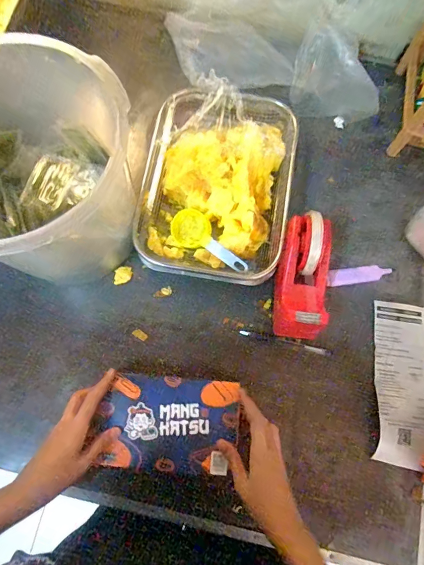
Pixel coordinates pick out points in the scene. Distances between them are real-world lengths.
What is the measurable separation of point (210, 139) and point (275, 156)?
105mm

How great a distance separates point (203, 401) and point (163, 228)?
26.1cm

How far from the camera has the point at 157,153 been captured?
1.864 feet

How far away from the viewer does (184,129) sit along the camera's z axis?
1.861 feet

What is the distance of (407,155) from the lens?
24.82 inches

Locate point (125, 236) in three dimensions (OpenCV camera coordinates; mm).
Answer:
(-130, -69, 564)

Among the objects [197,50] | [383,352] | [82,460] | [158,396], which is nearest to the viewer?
[82,460]

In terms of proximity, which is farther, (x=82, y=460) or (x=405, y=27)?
(x=405, y=27)

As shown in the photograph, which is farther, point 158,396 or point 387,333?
point 387,333

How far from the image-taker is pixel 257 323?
1.824 ft

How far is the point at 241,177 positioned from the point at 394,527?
514 mm

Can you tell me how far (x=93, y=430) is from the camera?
448mm

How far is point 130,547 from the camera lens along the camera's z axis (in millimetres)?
415

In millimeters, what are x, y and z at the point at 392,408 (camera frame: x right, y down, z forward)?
(245, 172, 509)

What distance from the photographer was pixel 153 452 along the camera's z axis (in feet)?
1.500

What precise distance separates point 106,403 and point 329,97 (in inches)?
22.40

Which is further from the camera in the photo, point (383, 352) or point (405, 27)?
point (405, 27)

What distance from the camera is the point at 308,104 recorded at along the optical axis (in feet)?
1.963

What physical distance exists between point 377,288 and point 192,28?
1.650ft

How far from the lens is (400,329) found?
551 mm

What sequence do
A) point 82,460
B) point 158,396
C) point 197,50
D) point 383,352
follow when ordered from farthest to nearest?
point 197,50 > point 383,352 > point 158,396 > point 82,460

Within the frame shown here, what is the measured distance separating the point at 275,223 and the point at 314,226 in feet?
0.312

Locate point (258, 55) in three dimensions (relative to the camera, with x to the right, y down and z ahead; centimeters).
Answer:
(7.5, -36.9, 60.7)
